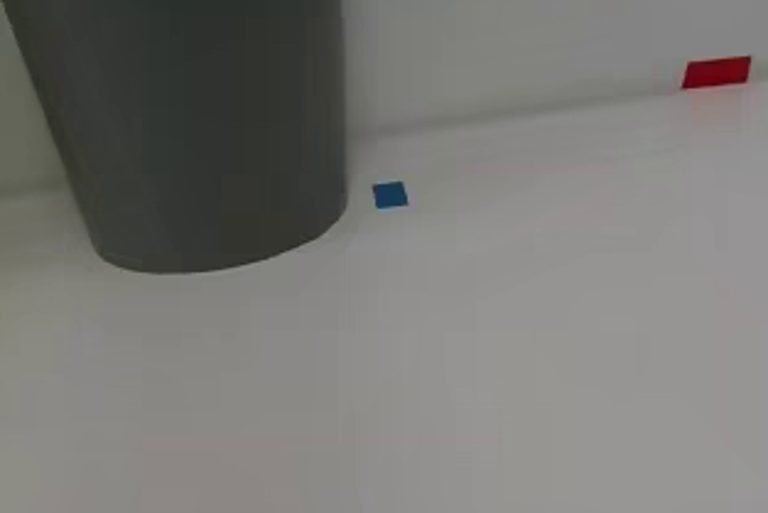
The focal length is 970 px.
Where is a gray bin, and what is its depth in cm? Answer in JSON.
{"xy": [187, 38], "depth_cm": 45.8}
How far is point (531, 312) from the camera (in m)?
0.436
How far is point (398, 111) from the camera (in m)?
0.666
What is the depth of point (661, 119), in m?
0.620
